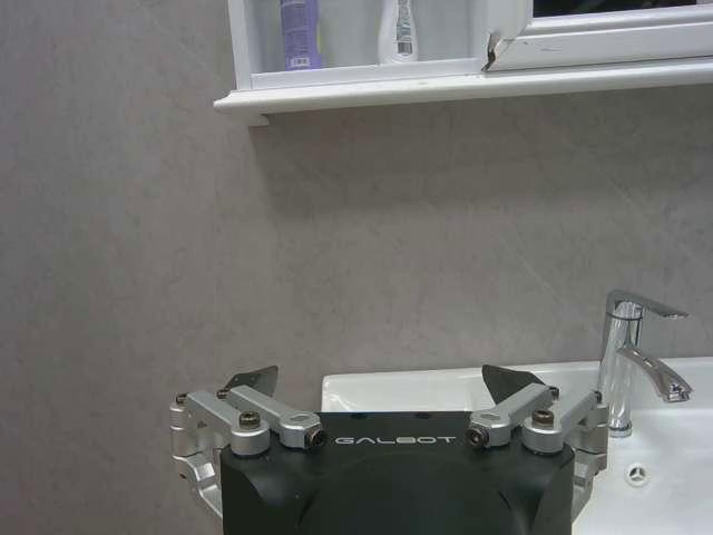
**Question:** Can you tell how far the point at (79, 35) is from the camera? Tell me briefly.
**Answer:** 22.9 inches.

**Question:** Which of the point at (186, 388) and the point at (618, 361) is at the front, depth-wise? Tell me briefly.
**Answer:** The point at (618, 361), it seems.

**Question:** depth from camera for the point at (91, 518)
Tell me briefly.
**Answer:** It's roughly 29.1 inches from the lens.

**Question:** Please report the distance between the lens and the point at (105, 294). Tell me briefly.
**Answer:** Depth: 25.8 inches.

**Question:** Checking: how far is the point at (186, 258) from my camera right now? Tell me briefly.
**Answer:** Estimated at 25.1 inches.

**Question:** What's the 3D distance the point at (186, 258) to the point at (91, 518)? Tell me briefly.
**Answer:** 19.4 inches

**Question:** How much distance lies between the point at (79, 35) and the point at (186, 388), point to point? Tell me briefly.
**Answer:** They're about 20.4 inches apart.

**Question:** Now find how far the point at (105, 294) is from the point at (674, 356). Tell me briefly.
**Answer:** Estimated: 33.5 inches.

